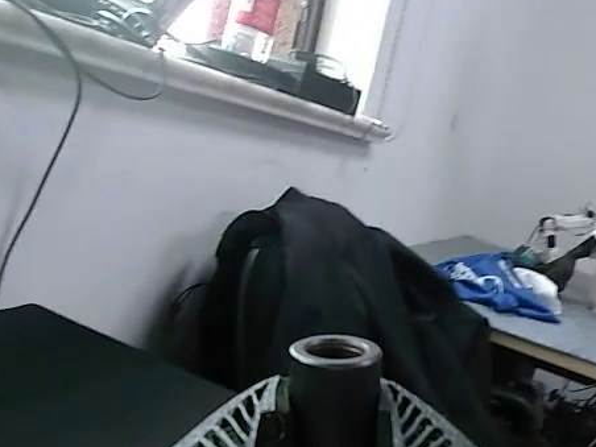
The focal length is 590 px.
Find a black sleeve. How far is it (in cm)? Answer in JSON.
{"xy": [331, 442], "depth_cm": 12.8}
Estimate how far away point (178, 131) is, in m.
0.712
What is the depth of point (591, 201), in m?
2.079
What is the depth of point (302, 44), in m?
0.925
